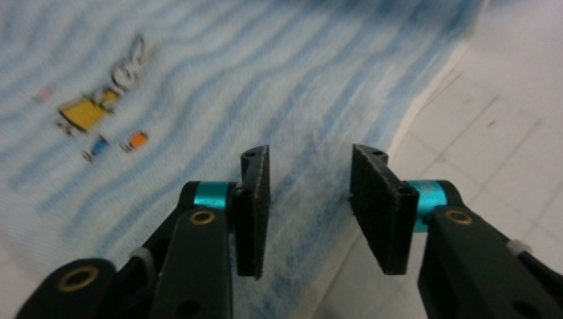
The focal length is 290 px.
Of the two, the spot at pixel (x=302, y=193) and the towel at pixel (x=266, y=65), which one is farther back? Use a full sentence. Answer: Of the spot at pixel (x=302, y=193) and the towel at pixel (x=266, y=65), the one sitting further away is the towel at pixel (x=266, y=65).
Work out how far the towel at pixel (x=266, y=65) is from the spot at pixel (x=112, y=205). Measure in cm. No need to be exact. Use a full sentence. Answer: Measured in 3D, the distance from the towel at pixel (x=266, y=65) to the spot at pixel (x=112, y=205) is 10 cm.
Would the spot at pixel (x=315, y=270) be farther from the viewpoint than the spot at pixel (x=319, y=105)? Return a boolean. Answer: False
